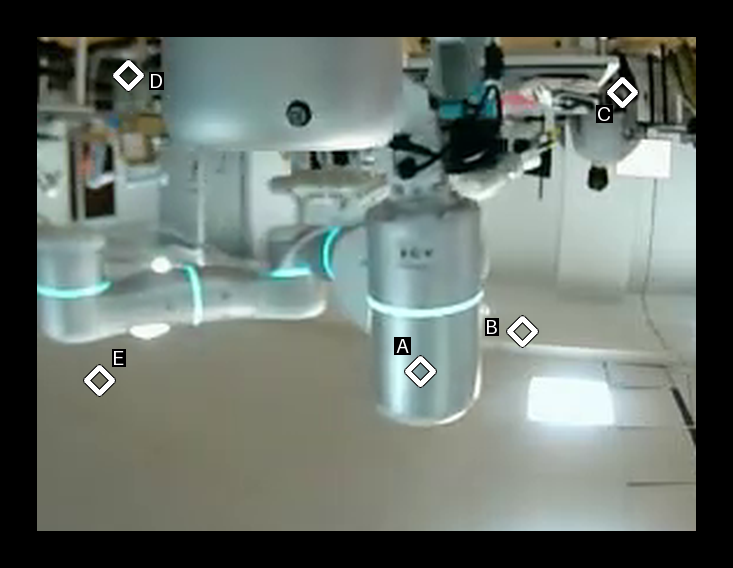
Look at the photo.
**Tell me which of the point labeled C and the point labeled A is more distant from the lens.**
point labeled C

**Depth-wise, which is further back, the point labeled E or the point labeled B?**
point labeled B

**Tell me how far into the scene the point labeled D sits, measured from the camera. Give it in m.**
4.0

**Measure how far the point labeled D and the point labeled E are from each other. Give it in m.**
2.9

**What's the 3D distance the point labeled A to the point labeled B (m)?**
4.1

